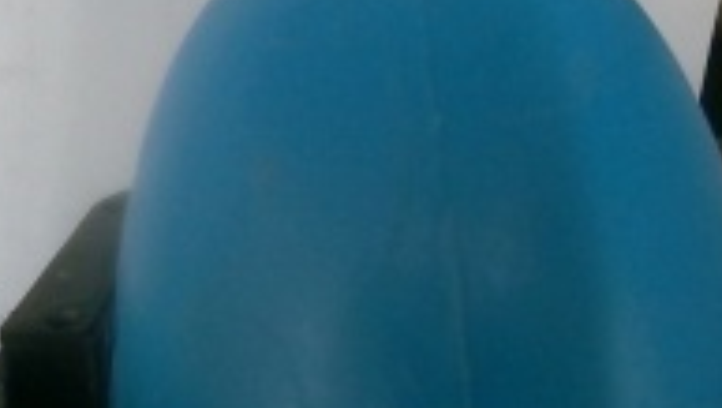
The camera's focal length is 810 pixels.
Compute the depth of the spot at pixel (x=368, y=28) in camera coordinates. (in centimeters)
approximately 8 cm
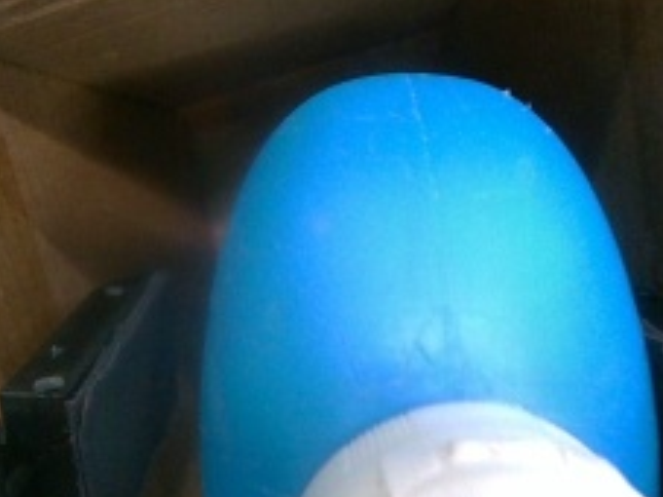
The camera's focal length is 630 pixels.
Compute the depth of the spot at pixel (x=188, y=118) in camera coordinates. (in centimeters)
approximately 21 cm
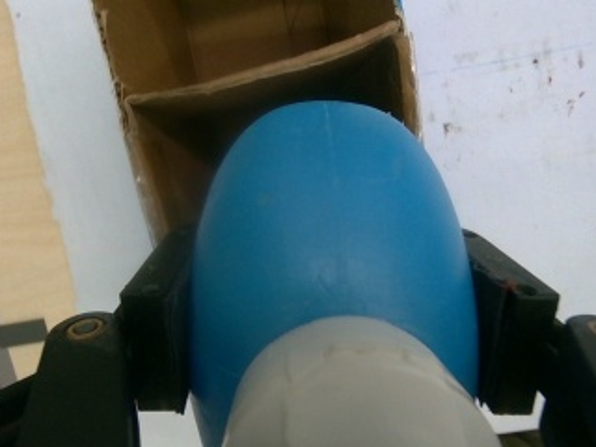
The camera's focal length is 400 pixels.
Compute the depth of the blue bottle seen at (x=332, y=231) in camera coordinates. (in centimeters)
approximately 7 cm
